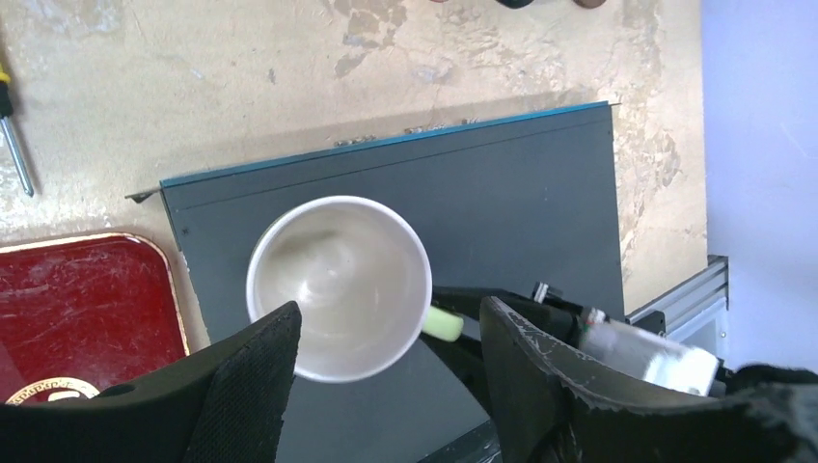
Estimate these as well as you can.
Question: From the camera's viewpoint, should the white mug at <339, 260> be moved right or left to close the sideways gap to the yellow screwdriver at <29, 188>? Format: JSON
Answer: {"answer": "left"}

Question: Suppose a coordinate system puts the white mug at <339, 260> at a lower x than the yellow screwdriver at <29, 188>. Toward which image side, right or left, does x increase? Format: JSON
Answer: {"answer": "left"}

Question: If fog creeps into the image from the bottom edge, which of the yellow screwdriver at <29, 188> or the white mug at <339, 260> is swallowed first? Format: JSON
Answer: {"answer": "the white mug"}

